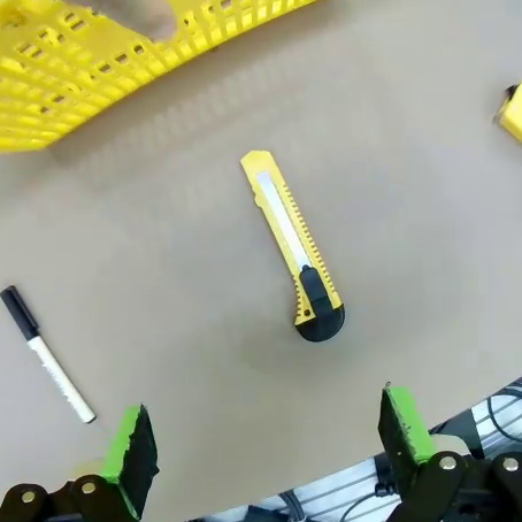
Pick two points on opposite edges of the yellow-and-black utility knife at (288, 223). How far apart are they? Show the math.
Physical span: about 14.4 cm
Edges: (264, 151), (327, 340)
Span in the image = sqrt((327 - 264)^2 + (340 - 151)^2) = 199 px
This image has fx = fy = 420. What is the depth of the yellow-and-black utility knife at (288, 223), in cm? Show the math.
Distance from the camera = focal length * physical span / span in the image = 420 * 14.4 / 199 = 30.4 cm
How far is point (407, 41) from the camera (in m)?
0.27
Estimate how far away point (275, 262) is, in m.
0.30
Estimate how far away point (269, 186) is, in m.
0.29
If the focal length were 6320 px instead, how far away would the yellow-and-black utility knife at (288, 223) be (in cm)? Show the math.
Distance from the camera = focal length * physical span / span in the image = 6320 * 14.4 / 199 = 457.3 cm
